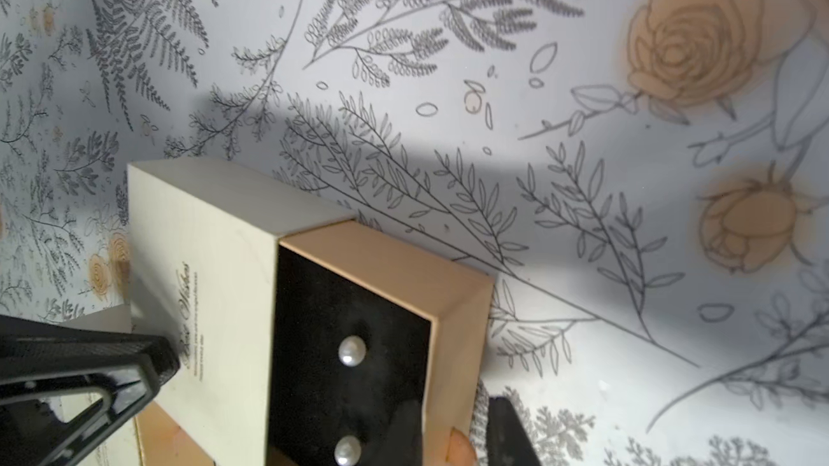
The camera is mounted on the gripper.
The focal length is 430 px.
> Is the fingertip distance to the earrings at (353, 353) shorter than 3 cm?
No
